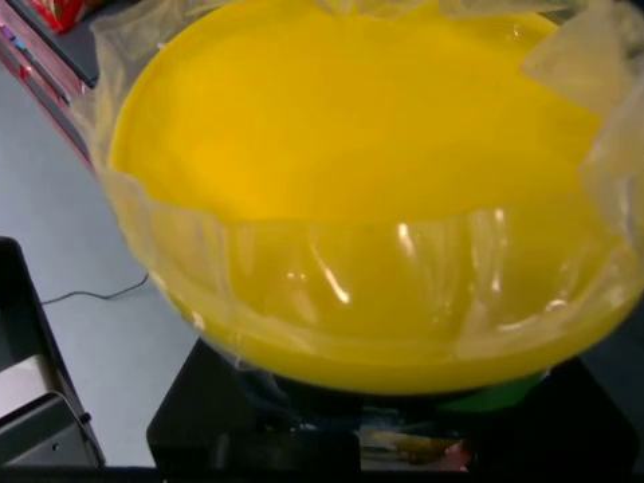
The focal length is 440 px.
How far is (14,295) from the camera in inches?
19.55

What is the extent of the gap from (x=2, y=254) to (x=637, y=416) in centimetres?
63.7

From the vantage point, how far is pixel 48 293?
1.510 meters

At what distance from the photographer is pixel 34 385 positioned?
0.430 metres

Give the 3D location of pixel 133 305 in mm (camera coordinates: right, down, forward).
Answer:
(-610, 208, 1434)

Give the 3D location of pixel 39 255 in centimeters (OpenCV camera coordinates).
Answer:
(-102.4, 5.2, 160.9)

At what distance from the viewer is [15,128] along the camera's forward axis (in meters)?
2.059

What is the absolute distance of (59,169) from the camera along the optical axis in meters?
1.843

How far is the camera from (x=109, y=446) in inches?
47.33

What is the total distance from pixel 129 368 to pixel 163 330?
140 millimetres

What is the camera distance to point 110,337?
1387 mm

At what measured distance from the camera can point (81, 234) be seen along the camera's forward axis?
1.631m

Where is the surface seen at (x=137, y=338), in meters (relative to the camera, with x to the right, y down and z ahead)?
(-0.570, 0.302, 1.367)

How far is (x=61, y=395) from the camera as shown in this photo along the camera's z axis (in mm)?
431
